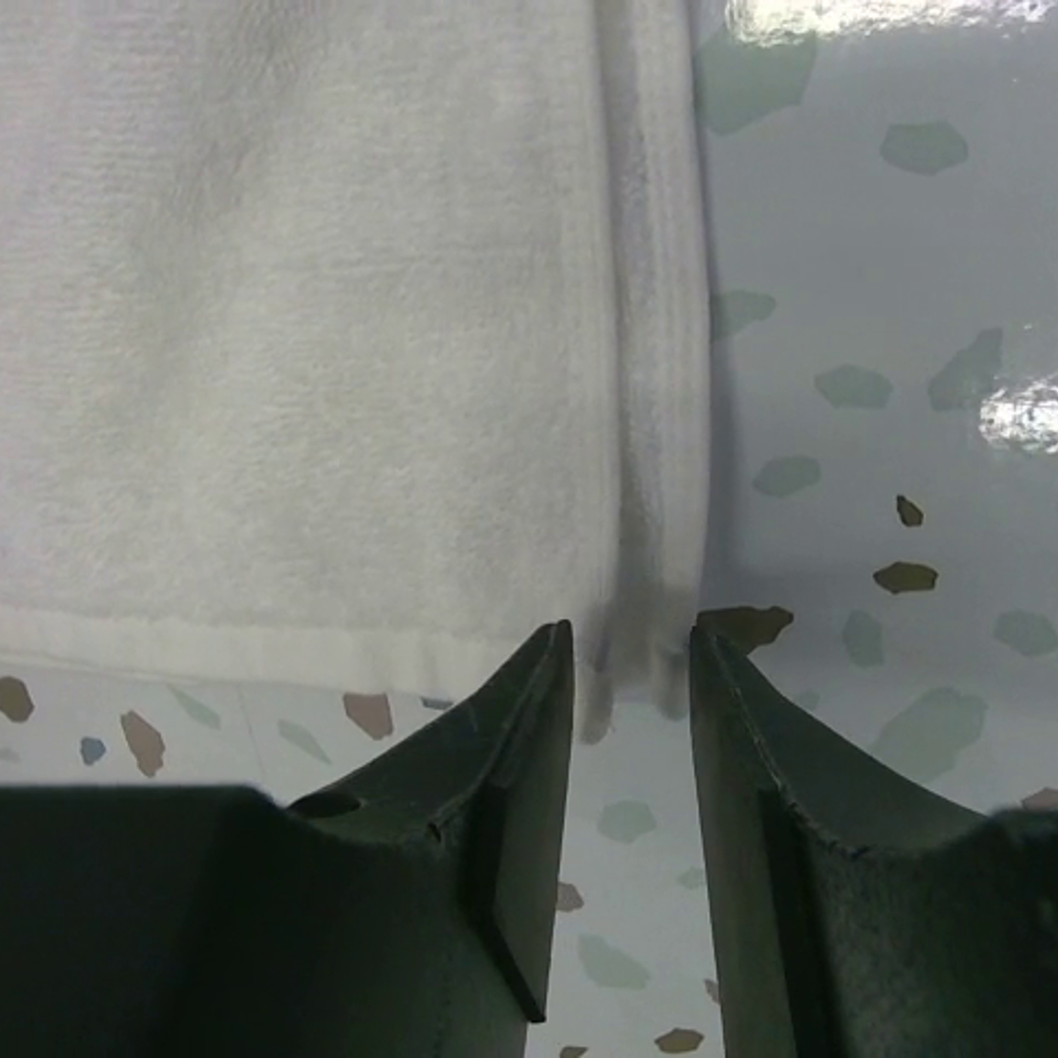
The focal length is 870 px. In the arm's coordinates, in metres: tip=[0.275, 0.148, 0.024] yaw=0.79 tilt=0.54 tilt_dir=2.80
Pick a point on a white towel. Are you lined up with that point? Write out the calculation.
White towel: at (314, 318)
Where the gripper would land: (649, 608)
Error right in the picture ≈ -0.062 m
Error up in the picture ≈ 0.051 m
Picture right, in the arm's axes = (cos(yaw), sin(yaw)) = (cos(0.79), sin(0.79)) = (0.704, 0.710)
Picture up, in the arm's axes = (-sin(yaw), cos(yaw)) = (-0.710, 0.704)
Move = error right × picture right + error up × picture up = -0.062 × (0.704, 0.710) + 0.051 × (-0.710, 0.704) = (-0.080, -0.008) m
New position = tip + move = (0.275, 0.148) + (-0.080, -0.008) = (0.195, 0.140) m
Distance to move = √((-0.080)² + (-0.008)²) = 0.080 m
Lined up (within 0.02 m)? 0.080 ≥ 0.02, so no
